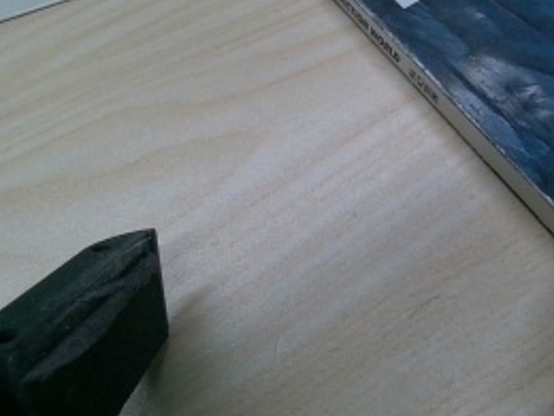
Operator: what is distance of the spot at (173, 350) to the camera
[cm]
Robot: 10.0
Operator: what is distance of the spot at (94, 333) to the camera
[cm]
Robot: 6.8
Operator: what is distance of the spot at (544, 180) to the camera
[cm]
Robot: 9.8
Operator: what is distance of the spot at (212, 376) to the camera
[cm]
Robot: 9.6
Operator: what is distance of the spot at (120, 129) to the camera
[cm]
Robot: 13.1
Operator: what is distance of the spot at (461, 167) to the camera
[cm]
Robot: 10.9
